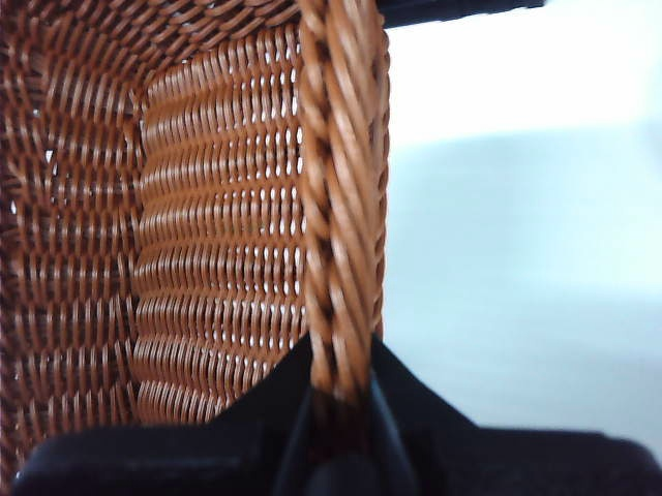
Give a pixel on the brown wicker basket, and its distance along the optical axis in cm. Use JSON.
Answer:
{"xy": [208, 238], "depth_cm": 23.1}

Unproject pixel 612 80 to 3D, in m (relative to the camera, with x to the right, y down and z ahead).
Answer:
(0.215, -0.131, 0.368)

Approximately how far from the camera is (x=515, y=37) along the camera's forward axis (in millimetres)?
435

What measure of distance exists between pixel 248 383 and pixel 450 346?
0.170 m

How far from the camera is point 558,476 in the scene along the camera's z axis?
5.3cm

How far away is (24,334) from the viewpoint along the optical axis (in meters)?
0.232

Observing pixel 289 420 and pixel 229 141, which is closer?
pixel 289 420

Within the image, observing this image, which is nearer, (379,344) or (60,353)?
(379,344)

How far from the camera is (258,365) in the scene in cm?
20.3

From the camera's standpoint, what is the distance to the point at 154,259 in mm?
257

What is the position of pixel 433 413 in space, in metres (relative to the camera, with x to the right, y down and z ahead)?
(0.017, 0.030, 0.085)

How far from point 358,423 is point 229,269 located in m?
0.138

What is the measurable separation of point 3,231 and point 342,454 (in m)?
0.217

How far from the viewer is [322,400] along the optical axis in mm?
98

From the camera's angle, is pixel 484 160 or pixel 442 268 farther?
pixel 484 160

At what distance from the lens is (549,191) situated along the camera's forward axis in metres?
0.348

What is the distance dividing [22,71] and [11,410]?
6.59 inches

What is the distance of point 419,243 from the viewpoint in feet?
1.237
